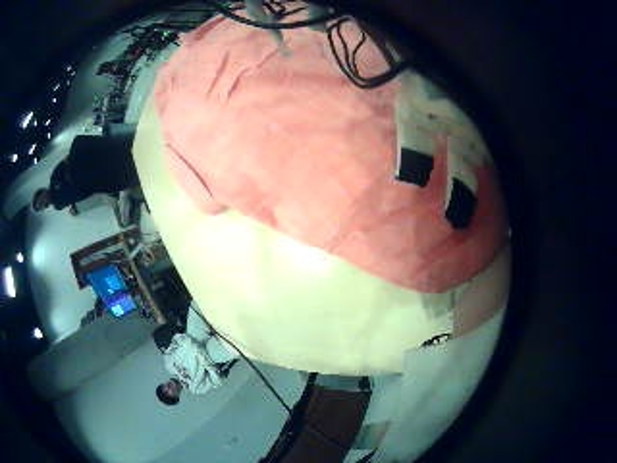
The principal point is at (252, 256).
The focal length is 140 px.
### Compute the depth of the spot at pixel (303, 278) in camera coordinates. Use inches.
5.8in.

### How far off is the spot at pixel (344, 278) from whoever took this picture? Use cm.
12.1cm.

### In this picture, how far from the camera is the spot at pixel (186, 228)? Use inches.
10.1in.

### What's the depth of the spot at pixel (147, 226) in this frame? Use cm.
292.4cm.

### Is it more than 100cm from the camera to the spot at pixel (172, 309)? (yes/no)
Yes.

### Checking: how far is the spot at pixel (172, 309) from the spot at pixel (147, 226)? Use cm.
233.3cm.

